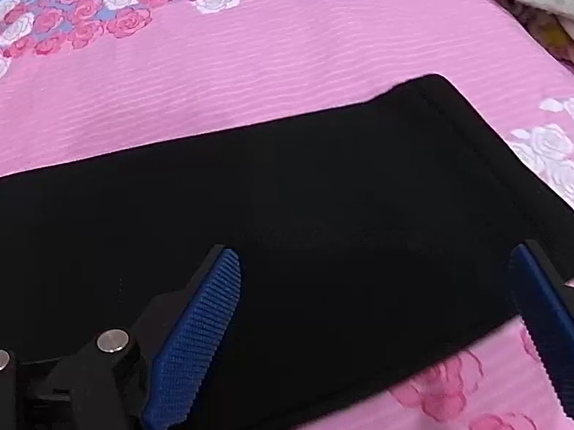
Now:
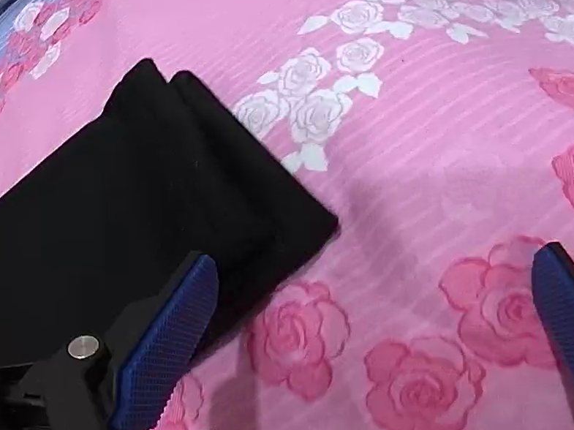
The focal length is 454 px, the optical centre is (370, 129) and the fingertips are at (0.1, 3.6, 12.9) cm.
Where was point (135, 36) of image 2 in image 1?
[360, 34]
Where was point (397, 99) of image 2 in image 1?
out of view
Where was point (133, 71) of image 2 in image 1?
[424, 78]
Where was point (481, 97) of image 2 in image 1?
out of view
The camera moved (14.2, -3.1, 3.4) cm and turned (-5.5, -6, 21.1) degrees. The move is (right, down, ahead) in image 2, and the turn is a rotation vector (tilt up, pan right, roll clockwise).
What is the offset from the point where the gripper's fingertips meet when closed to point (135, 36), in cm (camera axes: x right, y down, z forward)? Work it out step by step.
Match in image 1: (360, 34)
Lens distortion: too large to triangulate
Depth by eye ≈ 25.1 cm
Right of the camera ≈ -14.6 cm
Down from the camera ≈ -5.7 cm
Offset = (right, down, depth) - fingertips = (-14.6, -5.7, 25.1) - (0.1, 3.6, 12.9) = (-14.7, -9.3, 12.2) cm
Between the fingers? no
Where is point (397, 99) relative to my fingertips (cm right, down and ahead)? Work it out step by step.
Match in image 1: out of view, so can't triangulate
Depth by eye ≈ 16.3 cm
Right of the camera = (x - centre x) * depth / focal length = (397 - 370) * 16.3 / 454 = 1.0 cm
Down from the camera = (y - centre y) * depth / focal length = (99 - 129) * 16.3 / 454 = -1.1 cm
Offset = (right, down, depth) - fingertips = (1.0, -1.1, 16.3) - (0.1, 3.6, 12.9) = (0.9, -4.7, 3.4) cm
Between the fingers? no
